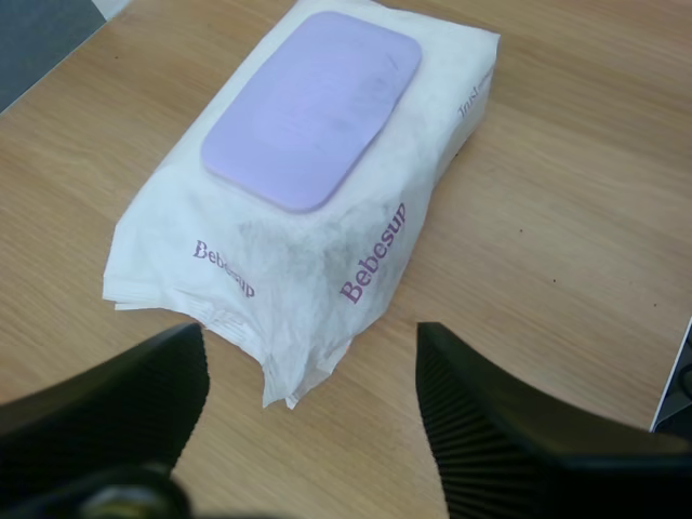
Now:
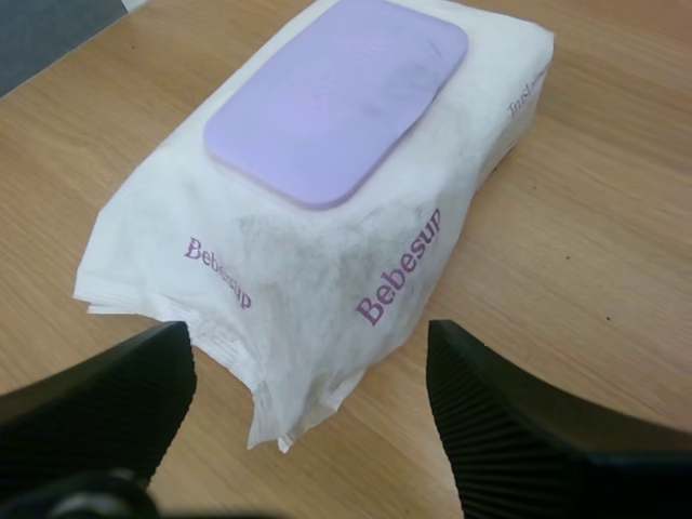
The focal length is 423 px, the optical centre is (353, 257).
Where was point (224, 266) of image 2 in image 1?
[228, 263]
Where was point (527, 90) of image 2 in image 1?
[474, 92]
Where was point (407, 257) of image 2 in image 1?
[378, 246]
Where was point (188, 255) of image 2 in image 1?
[196, 255]
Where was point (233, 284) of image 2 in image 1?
[237, 278]
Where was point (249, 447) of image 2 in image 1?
[263, 407]
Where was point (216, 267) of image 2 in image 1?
[221, 264]
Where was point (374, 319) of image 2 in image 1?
[355, 298]
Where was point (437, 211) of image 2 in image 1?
[402, 205]
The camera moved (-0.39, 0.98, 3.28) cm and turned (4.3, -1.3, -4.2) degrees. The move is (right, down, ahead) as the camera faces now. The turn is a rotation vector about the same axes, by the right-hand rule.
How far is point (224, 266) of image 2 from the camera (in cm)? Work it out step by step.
Match in image 1: (228, 263)
Lens distortion: small
With the camera's turn undone = (228, 263) rotated by (-4.3, 1.3, 4.2) degrees = (237, 286)
Parallax in y = 286 - 266 = 20 px
Pixels from centre = 286 - 257 = 29 px
Depth = (focal length * move down - pixels from centre * move ahead) / parallax = (423 * 0.98 - 29 * 3.28) / 20 = (414.54 - 95.12) / 20 = 319.42 / 20 = 16.0 cm
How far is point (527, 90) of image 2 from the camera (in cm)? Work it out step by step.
Match in image 1: (474, 92)
Lens distortion: small
With the camera's turn undone = (474, 92) rotated by (-4.3, 1.3, 4.2) degrees = (492, 136)
Parallax in y = 136 - 90 = 46 px
Pixels from centre = 136 - 257 = -121 px
Depth = (focal length * move down - pixels from centre * move ahead) / parallax = (423 * 0.98 - (-121) * 3.28) / 46 = (414.54 - (-396.88)) / 46 = 811.42 / 46 = 17.6 cm
